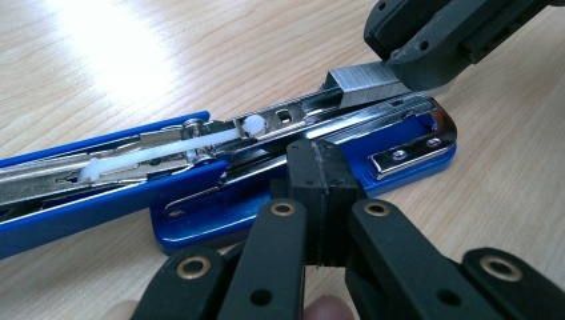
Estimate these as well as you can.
Point (349, 102) vs point (297, 74): is the first one nearer the camera? Return JSON. -> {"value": true}
Point (115, 32) vs point (325, 120): is the first one nearer the camera? Return JSON. -> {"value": false}
Point (59, 90) vs point (225, 40): is the first one nearer the camera? Return JSON. -> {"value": true}
Compute the depth of point (384, 131) in camera coordinates. Give it in inches. A rough figure will do. Return JSON. -> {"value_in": 5}
